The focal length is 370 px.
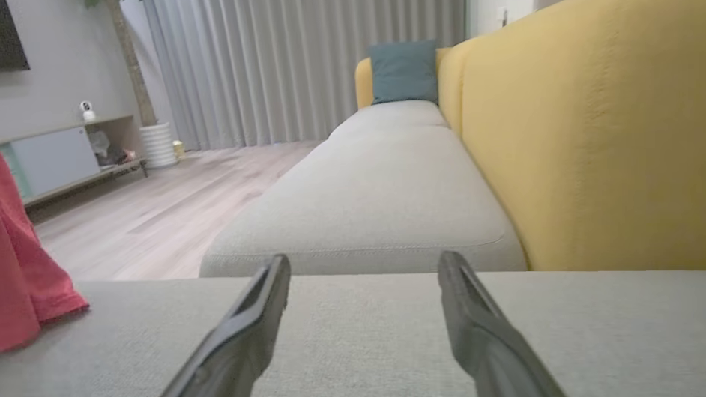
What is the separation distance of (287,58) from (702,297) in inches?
146.96

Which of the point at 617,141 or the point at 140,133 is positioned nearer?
the point at 617,141

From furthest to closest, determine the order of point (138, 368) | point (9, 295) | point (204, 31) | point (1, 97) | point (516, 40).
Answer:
1. point (204, 31)
2. point (1, 97)
3. point (516, 40)
4. point (9, 295)
5. point (138, 368)

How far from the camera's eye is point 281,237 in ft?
2.062

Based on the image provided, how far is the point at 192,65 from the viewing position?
379.9 centimetres

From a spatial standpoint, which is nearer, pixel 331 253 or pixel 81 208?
pixel 331 253

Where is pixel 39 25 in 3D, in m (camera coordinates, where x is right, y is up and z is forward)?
(-2.144, 1.183, 2.586)

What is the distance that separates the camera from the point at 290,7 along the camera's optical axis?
11.462 feet

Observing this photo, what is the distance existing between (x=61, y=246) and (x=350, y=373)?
2.027 metres

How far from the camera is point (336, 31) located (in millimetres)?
3503

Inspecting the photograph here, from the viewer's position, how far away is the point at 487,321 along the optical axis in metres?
0.079

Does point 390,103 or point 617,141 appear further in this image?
point 390,103

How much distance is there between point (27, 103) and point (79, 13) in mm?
923

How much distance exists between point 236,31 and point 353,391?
3944mm

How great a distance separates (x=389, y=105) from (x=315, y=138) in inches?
59.07

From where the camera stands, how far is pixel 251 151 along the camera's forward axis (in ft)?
11.833

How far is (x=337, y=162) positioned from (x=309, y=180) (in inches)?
6.44

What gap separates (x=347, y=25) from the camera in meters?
3.474

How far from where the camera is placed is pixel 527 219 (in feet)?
1.956

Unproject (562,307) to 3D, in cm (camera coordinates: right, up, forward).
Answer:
(18.6, -9.7, 31.6)

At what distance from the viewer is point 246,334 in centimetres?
7.8

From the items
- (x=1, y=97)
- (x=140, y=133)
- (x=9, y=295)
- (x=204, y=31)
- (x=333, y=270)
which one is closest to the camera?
(x=9, y=295)

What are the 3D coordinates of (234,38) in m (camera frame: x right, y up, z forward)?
(-1.122, 1.505, 3.652)
